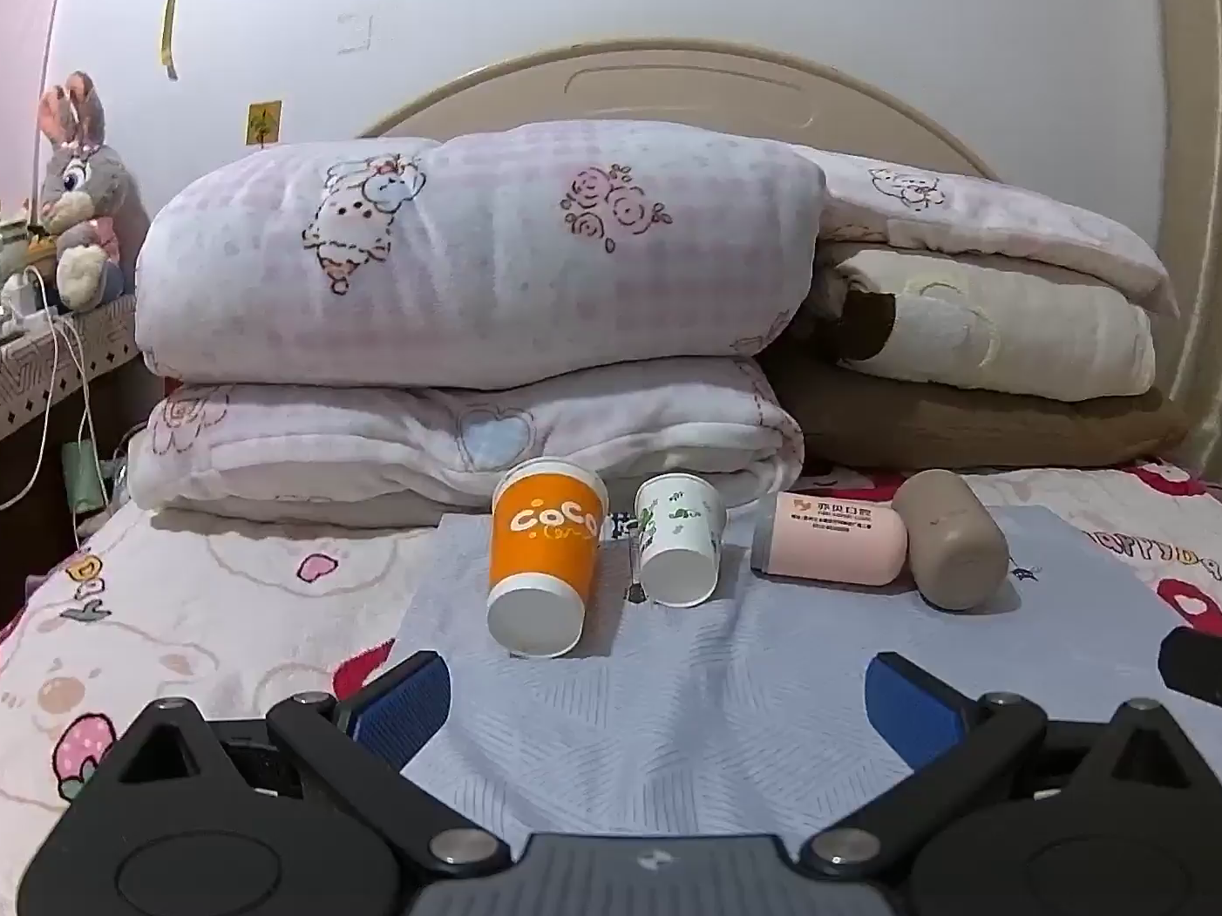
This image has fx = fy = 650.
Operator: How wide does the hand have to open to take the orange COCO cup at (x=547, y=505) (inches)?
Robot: About 2.7 in across.
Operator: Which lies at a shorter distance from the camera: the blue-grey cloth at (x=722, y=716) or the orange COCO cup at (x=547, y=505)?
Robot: The blue-grey cloth, I think.
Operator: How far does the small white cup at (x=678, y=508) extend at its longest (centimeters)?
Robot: Around 9.8 cm, longest side.
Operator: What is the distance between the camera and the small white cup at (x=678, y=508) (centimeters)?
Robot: Maybe 45.1 cm.
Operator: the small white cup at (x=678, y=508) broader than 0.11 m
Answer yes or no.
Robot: No
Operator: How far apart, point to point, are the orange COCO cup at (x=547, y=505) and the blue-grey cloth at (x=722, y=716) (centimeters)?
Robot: Around 17.9 cm.
